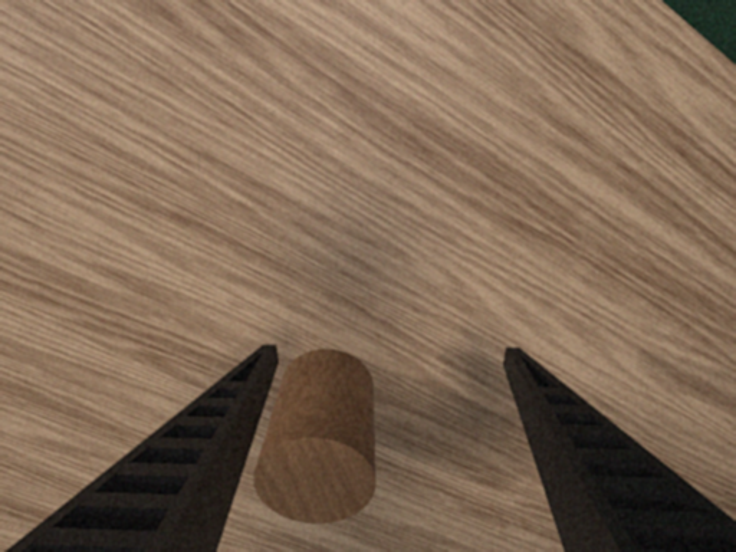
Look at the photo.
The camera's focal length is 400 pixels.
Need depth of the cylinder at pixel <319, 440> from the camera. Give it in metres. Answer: 0.133 m, roughly.
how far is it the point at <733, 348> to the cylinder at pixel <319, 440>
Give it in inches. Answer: I get 7.4 in.
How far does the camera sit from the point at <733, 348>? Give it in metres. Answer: 0.180 m.
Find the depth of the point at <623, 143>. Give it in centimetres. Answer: About 14.4 cm from the camera.
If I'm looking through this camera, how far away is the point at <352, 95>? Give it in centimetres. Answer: Somewhere near 13.8 cm.
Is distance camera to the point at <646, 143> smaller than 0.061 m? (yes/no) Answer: No.
